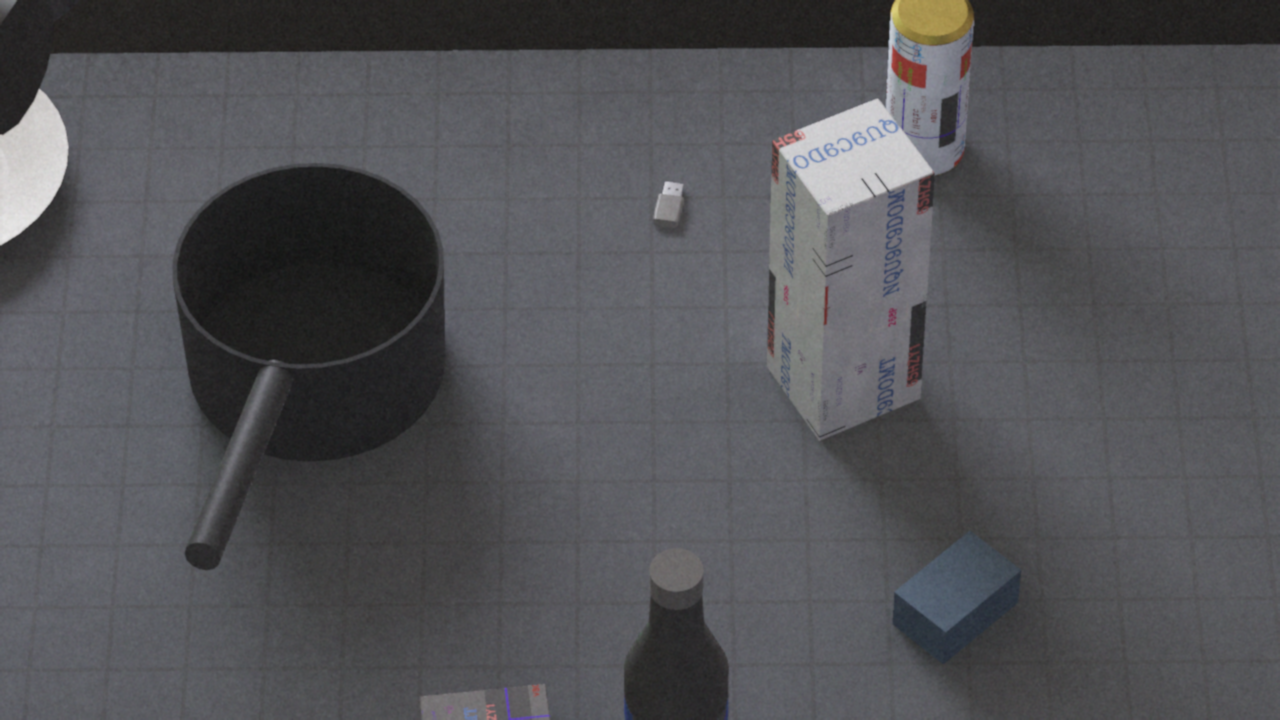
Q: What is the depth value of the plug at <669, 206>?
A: 3.1 m
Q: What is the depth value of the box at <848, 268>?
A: 2.8 m
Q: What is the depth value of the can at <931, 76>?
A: 3.0 m
